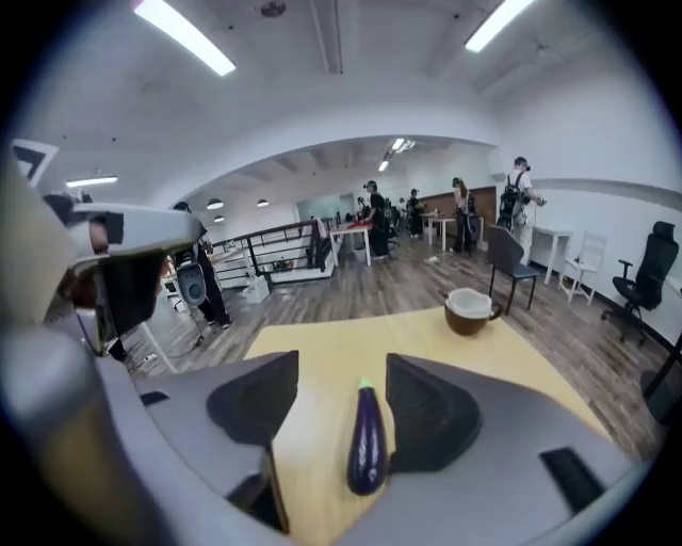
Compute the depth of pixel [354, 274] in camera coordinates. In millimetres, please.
about 2819 millimetres
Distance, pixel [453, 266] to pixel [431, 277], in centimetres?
about 73.5 centimetres
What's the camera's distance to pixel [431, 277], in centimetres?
about 223.5 centimetres
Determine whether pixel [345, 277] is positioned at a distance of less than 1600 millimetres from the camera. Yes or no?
no
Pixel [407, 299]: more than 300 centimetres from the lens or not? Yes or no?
no
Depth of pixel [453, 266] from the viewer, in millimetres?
about 2528 millimetres
